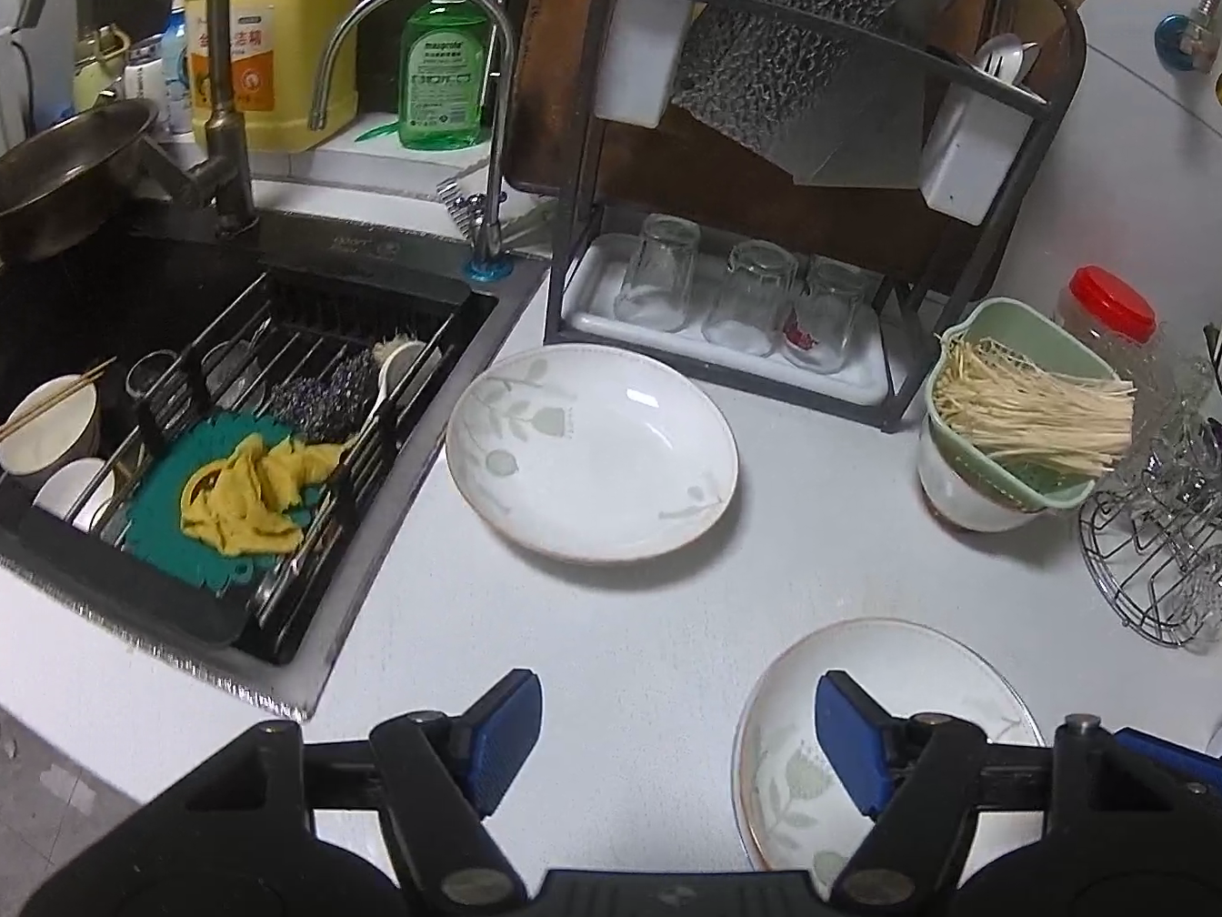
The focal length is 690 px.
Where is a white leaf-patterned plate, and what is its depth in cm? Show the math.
Position in the image: (587, 453)
Opposite edges: (446, 453), (736, 453)
Size in pixels = 736 - 446 = 290 px
Physical size ~ 18.3 cm
Distance from the camera = focal length * physical size / size in pixels = 690 * 18.3 / 290 = 43.5 cm
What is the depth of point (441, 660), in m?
0.348
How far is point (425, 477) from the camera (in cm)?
41.9
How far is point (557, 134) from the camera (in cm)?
48.0
